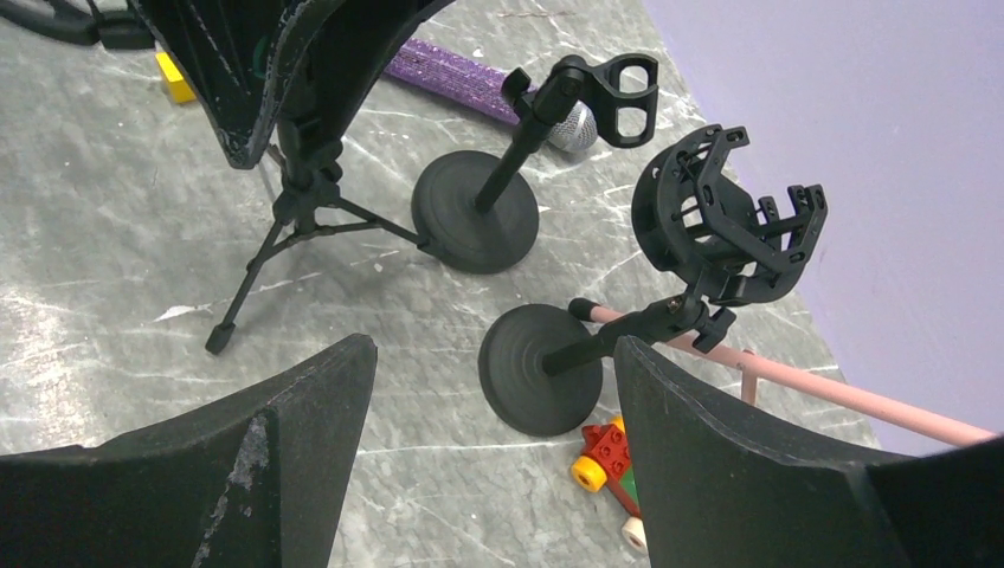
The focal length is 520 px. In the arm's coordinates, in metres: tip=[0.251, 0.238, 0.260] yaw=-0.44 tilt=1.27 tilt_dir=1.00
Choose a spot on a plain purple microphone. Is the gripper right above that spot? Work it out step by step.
Plain purple microphone: at (430, 68)
Spot straight below the gripper: (371, 427)
Offset right in the picture: about 0.016 m
Offset up in the picture: about 0.306 m
Picture right, in the arm's axes = (cos(yaw), sin(yaw)) = (cos(-0.44), sin(-0.44)) = (0.905, -0.426)
Picture up, in the arm's axes = (-sin(yaw), cos(yaw)) = (0.426, 0.905)
Move = offset right * picture right + offset up * picture up = 0.016 * (0.905, -0.426) + 0.306 * (0.426, 0.905) = (0.145, 0.270) m
New position = tip + move = (0.251, 0.238) + (0.145, 0.270) = (0.396, 0.508) m
Length of the move = sqrt(0.145^2 + 0.270^2) = 0.306 m
Lined up (within 0.02 m)? 0.306 >= 0.02, so no
